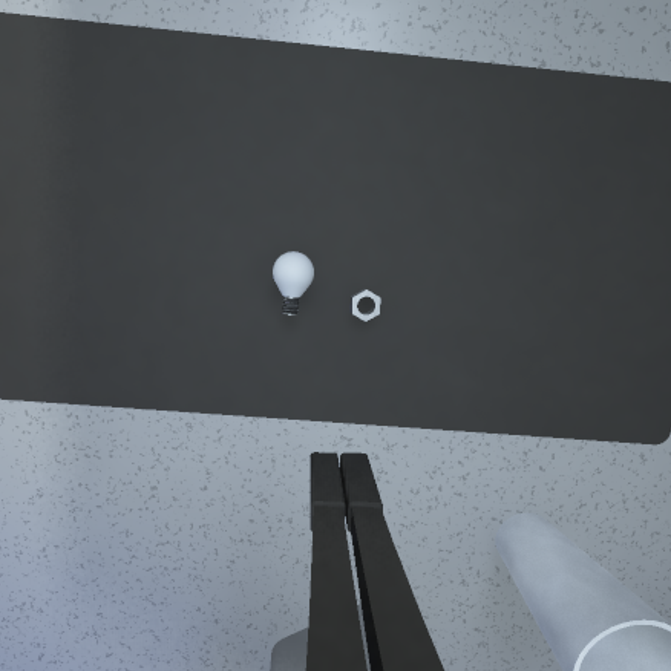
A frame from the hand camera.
Input: If I'm looking through this camera, how far away is the bulb at (293, 279)?
Output: 20.4cm
Input: If I'm looking through this camera, how far away is the spot at (97, 486)?
Output: 24.5cm
Input: If I'm looking through this camera, how far away is the cup at (590, 612)?
Output: 20.4cm
Input: If I'm looking through this camera, how far away is the nut at (374, 308)?
Output: 23.1cm
Input: If I'm looking through this camera, how far away is the spot at (247, 426)?
Output: 24.8cm
Input: If I'm looking through this camera, how far away is the spot at (536, 86)?
Output: 22.3cm
Input: What depth does the camera see the spot at (576, 160) at?
Output: 23.5cm
